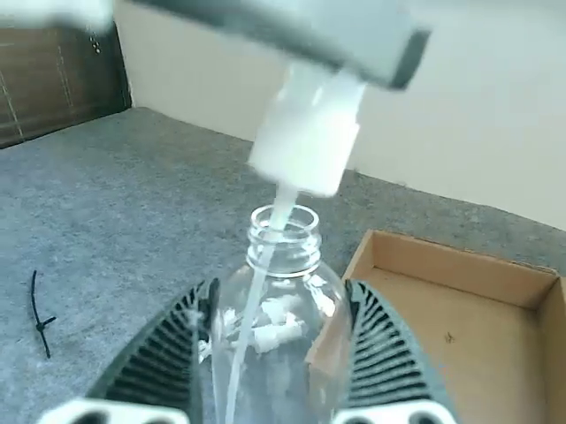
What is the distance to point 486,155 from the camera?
0.43 meters

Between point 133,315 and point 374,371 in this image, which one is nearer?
point 374,371

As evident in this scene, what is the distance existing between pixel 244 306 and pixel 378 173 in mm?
433

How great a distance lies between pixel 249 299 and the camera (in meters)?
0.10

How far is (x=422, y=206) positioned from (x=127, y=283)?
32.1 cm

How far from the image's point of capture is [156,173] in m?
0.52

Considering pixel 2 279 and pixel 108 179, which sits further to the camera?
pixel 108 179

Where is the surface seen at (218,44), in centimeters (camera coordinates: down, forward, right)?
(-23.9, 56.8, -10.5)

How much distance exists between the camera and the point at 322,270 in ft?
0.36

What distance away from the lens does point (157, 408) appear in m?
0.08

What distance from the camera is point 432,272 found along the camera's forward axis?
0.34 m

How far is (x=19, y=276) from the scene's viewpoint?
360 millimetres

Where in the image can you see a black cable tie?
[40,327]

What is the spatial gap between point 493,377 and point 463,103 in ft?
0.89

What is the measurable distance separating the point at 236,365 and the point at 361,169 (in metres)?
0.44

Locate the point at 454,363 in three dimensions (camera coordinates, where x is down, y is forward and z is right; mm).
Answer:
(107, 283, 114)

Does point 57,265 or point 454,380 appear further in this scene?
point 57,265

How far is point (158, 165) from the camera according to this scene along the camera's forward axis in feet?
1.79

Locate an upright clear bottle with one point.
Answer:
(279, 340)
